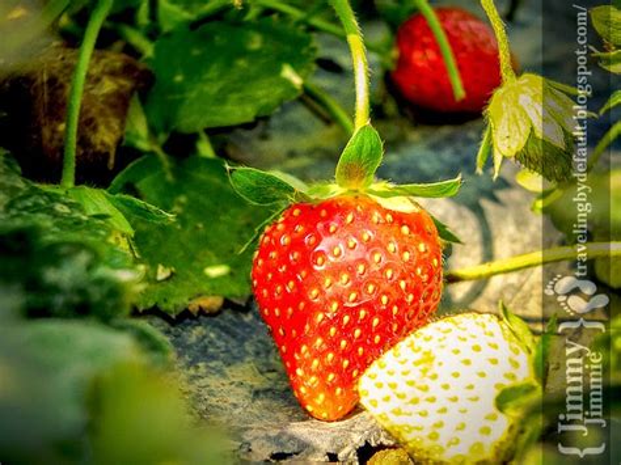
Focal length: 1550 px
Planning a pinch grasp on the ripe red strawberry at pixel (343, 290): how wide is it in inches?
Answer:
1.3
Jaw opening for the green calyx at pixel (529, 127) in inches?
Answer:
0.8
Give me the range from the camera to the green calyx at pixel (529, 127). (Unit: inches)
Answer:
11.8
